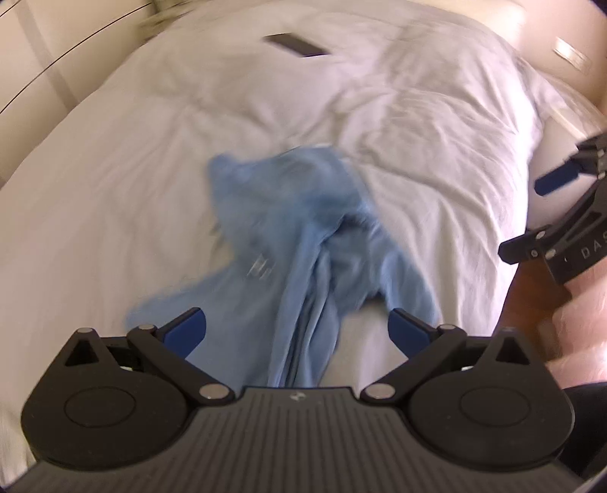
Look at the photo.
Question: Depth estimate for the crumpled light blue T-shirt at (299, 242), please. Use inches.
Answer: Depth: 13.1 in.

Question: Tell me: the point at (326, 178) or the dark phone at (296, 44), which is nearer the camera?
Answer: Looks like the point at (326, 178).

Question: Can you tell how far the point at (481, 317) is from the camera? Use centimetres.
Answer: Close to 28.9 cm.

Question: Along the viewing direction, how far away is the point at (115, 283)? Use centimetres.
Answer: Looks like 34.6 cm.

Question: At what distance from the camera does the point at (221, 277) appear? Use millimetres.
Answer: Roughly 324 mm.

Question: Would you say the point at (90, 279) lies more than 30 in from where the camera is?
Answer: no

